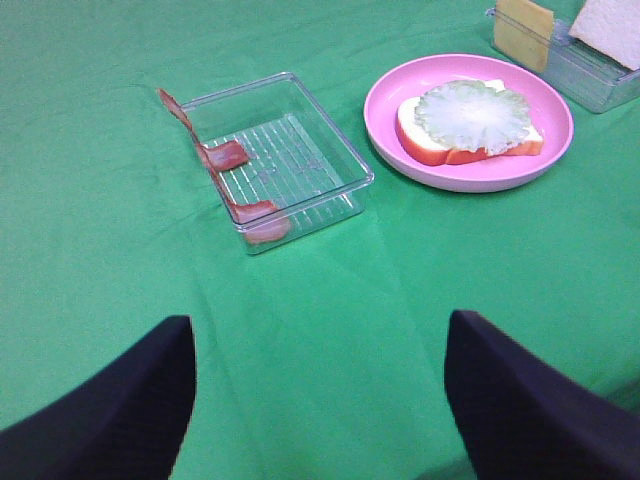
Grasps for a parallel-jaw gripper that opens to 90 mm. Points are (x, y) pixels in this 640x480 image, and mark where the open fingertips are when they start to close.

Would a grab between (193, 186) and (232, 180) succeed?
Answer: Yes

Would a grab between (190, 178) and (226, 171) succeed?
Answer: Yes

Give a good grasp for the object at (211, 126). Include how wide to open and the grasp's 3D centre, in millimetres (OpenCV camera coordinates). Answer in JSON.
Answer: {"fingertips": [[194, 180], [222, 170]], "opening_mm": 29, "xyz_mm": [-106, -41, 477]}

